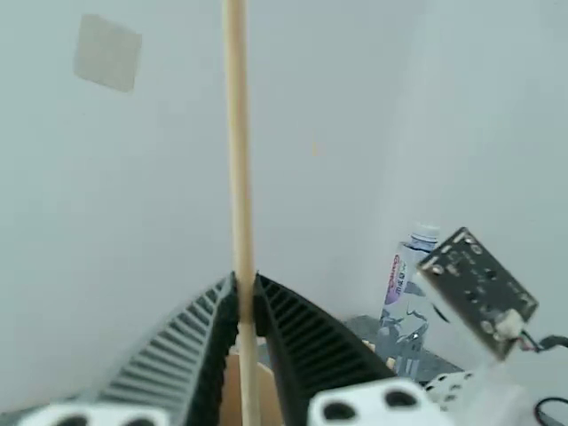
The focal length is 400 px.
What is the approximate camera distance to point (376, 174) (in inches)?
29.11

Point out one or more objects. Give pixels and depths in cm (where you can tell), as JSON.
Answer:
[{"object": "water bottle", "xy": [404, 293]}, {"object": "wooden chopstick", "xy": [236, 160], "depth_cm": 11.4}]

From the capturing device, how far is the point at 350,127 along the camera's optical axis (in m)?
0.663

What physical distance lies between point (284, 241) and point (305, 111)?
198 millimetres

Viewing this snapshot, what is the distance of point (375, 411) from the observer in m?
0.070

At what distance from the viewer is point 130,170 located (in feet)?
1.426

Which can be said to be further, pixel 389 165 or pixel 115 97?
pixel 389 165

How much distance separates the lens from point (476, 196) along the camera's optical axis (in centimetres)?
63.0

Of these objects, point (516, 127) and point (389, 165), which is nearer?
point (516, 127)

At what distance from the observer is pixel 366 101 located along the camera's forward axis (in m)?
0.675

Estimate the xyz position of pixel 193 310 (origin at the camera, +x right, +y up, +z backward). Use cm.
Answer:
(-2.3, -2.5, -10.4)

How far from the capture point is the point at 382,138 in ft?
2.391

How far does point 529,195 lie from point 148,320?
1.789 feet

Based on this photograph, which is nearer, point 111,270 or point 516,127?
point 111,270

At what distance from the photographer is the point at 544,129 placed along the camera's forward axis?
56.1cm

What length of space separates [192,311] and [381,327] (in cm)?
48.4

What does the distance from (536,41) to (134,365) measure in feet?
2.225

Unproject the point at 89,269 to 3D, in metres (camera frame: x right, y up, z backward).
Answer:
(-0.204, -0.059, -0.425)
